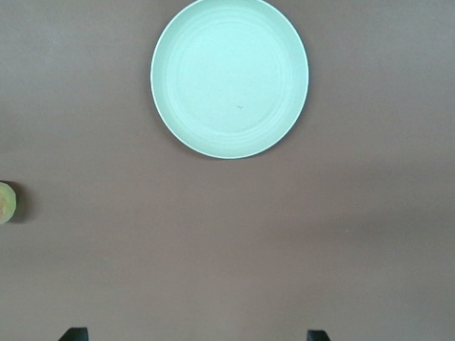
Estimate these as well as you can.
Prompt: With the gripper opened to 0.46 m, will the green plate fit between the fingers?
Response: Yes

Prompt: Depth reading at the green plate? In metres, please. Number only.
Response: 0.542

